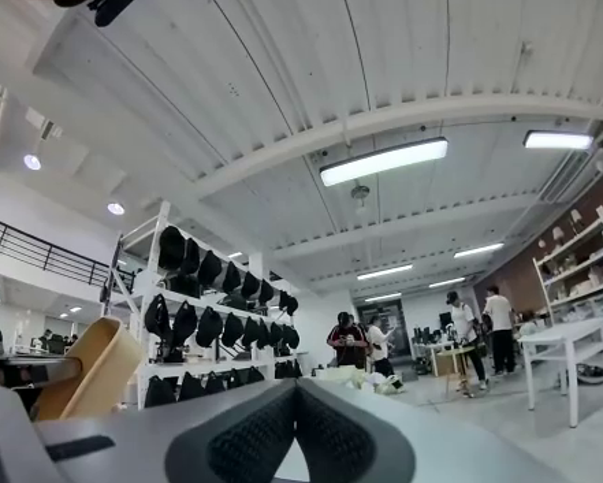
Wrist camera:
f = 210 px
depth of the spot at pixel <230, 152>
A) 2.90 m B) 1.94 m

B)

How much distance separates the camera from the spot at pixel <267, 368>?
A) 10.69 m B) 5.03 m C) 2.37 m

C)

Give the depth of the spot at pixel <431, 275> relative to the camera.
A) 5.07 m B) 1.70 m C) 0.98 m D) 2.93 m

A)

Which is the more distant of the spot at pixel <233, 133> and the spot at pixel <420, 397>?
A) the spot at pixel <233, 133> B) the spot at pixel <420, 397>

B)

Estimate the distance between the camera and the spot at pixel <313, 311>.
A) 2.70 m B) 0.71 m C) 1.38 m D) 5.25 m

D)

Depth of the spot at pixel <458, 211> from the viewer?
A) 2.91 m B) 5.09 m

A)

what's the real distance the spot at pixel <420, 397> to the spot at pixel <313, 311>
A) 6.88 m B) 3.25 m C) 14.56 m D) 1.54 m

B)

